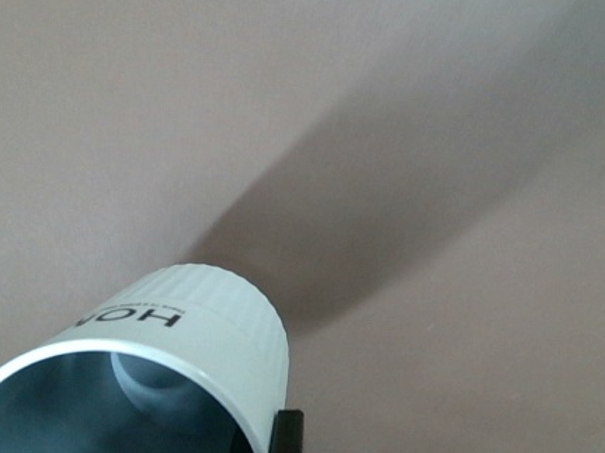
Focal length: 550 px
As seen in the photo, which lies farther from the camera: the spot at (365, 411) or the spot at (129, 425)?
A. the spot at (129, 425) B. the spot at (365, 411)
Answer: B.
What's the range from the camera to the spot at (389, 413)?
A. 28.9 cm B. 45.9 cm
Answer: A.
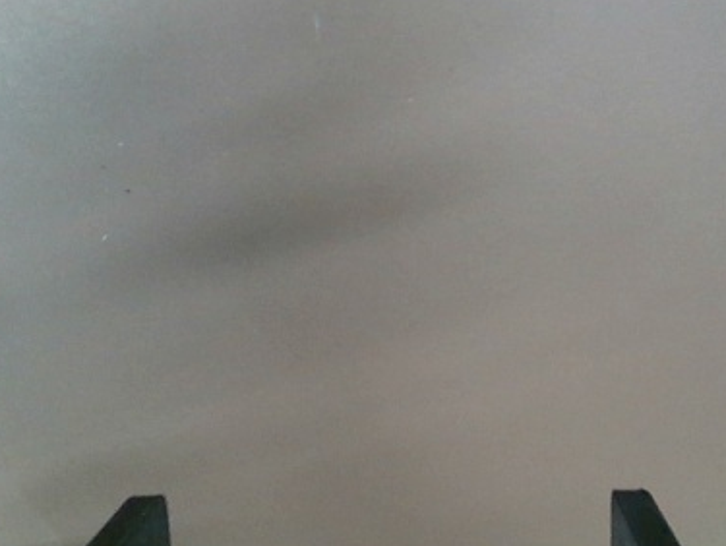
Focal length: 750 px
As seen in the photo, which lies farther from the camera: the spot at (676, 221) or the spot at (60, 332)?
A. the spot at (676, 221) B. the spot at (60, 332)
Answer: B.
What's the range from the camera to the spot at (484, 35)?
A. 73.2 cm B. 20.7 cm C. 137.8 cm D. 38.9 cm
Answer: D.
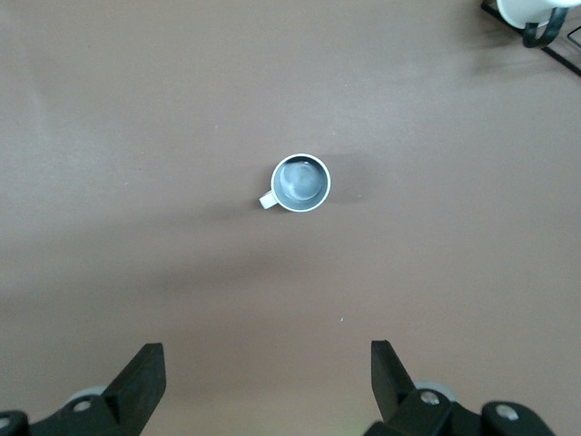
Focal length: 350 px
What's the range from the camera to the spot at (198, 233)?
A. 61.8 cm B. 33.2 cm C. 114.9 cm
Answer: A.
